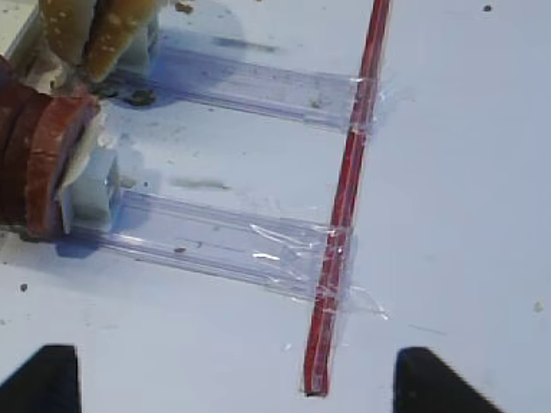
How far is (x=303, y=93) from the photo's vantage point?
40.6 cm

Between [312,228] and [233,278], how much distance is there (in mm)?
49

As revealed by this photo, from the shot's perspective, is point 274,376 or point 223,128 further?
point 223,128

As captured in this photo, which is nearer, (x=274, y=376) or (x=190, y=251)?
(x=274, y=376)

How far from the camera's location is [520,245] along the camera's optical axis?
1.161 feet

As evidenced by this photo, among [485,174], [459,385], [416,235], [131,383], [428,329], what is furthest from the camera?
[485,174]

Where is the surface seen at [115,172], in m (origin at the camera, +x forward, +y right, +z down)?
(0.325, -0.075, -0.016)

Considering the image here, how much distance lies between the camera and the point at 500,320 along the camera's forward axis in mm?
329

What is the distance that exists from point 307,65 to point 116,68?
0.370ft

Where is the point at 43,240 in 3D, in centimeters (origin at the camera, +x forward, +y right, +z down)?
(33.5, -11.2, 1.6)

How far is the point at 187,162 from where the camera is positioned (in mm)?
370

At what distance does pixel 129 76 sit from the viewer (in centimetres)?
40.4

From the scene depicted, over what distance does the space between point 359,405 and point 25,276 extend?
163 millimetres

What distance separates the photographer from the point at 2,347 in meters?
0.301

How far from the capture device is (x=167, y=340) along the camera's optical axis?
0.309 m

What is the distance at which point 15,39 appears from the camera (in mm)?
380

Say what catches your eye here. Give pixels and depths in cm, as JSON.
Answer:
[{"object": "patties", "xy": [12, 158], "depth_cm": 29.3}]

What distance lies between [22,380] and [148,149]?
281 mm
